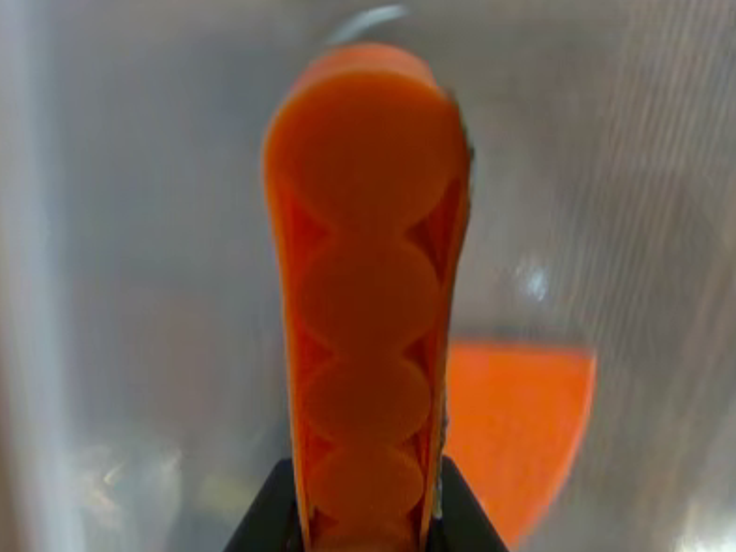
- From this vantage point, how far off is the point at 549,242? I need it in inches. Tell me briefly.
- 6.9 in from the camera.
- What is the direct line distance between the point at 680,75 and the point at 152,320? I need it in inches. Tell me briefly.
- Close to 7.5 in.
- Next: the point at 330,459 or the point at 152,320, which is closer to the camera? Tell me briefly.
- the point at 330,459
- What depth would a depth sensor at the camera report for the point at 665,143? I need it in inches. Answer in a sentence.
- It's roughly 6.3 in from the lens.
- What is the distance between the camera and the point at 562,58? I need it in inches. Answer in a sentence.
- It's about 6.4 in away.
- How far is it from the point at 665,143 over to the point at 562,58? I need it in inches. Answer in a sentence.
- I get 1.4 in.
- Find the distance between the point at 570,176 and the camera. I need it in inches. Tell me briefly.
- Approximately 6.6 in.
- depth of the point at 680,75
I need it in inches. Tell me briefly.
- About 6.1 in from the camera.
